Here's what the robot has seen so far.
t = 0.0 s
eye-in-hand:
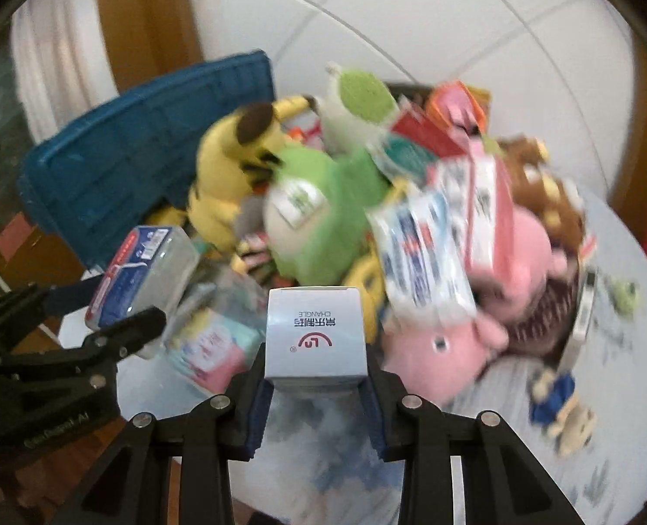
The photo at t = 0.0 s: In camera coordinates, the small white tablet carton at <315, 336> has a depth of 9.4 centimeters.
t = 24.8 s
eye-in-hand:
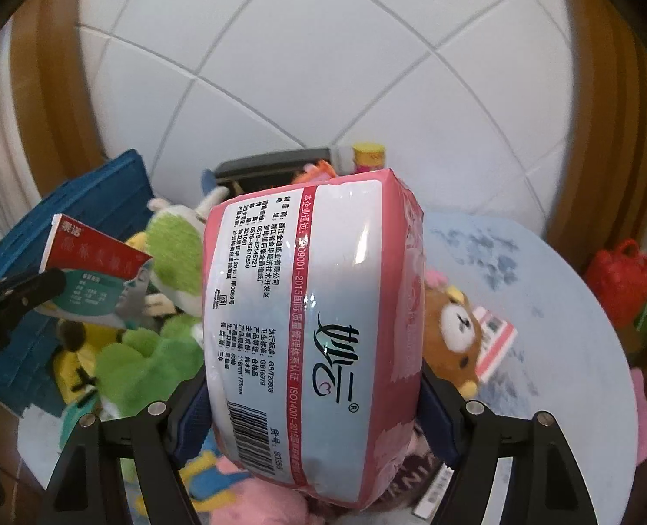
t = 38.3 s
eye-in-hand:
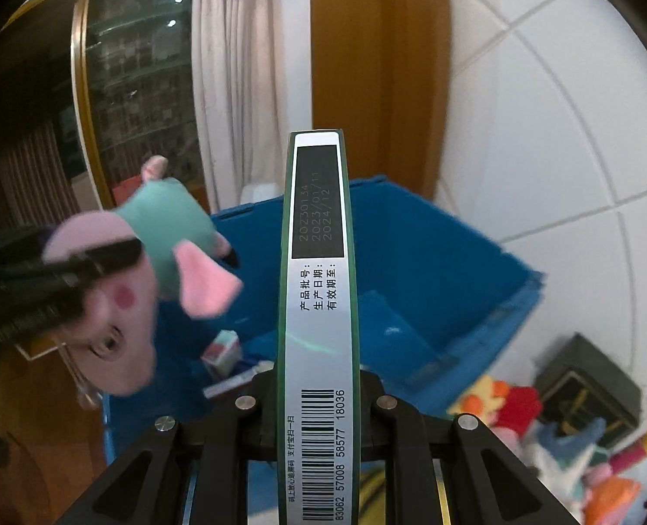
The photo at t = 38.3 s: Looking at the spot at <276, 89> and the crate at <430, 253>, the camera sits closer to the crate at <430, 253>.
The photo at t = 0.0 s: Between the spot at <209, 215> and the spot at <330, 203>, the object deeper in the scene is the spot at <209, 215>.
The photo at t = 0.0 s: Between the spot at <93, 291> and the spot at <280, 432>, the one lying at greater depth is the spot at <280, 432>.
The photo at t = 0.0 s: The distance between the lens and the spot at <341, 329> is 9.5 centimeters.
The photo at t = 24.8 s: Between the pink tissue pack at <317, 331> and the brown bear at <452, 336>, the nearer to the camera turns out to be the pink tissue pack.
